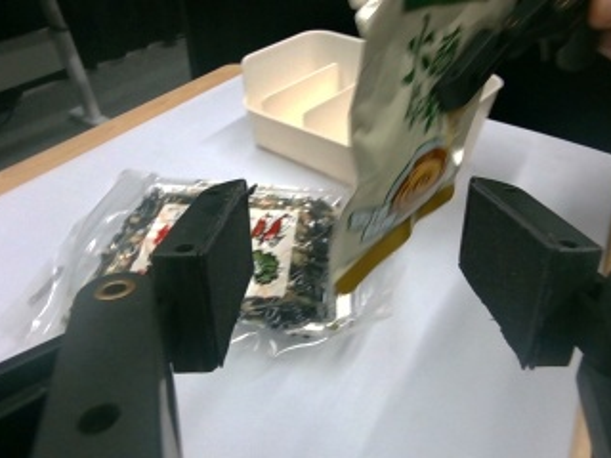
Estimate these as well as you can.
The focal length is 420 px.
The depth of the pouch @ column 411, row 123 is 195 millimetres.
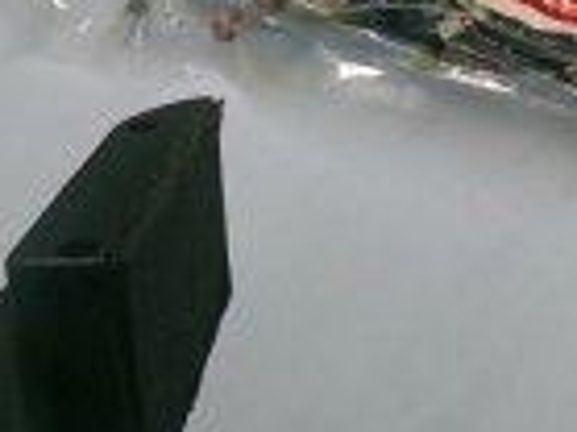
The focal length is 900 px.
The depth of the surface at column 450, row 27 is 224 millimetres.
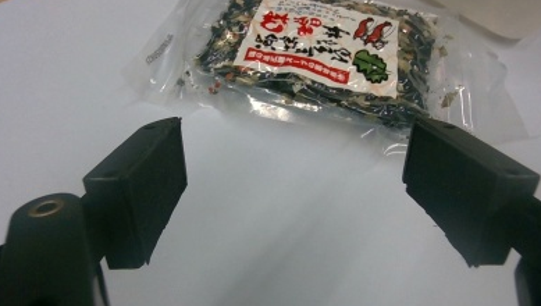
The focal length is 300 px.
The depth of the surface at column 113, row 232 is 72 millimetres.
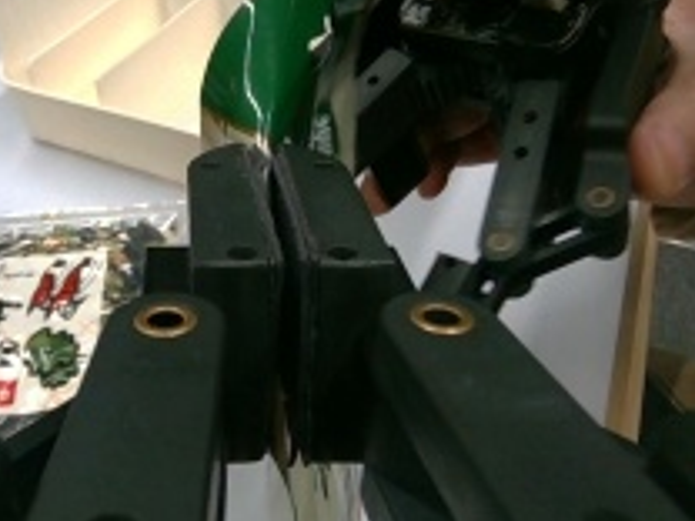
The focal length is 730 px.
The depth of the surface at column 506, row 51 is 190 millimetres.
